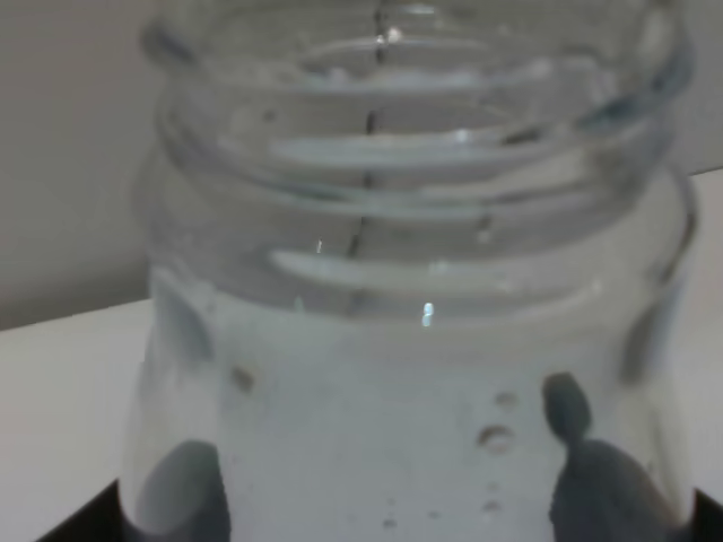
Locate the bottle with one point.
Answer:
(418, 282)

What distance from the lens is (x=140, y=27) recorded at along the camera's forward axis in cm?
26.7
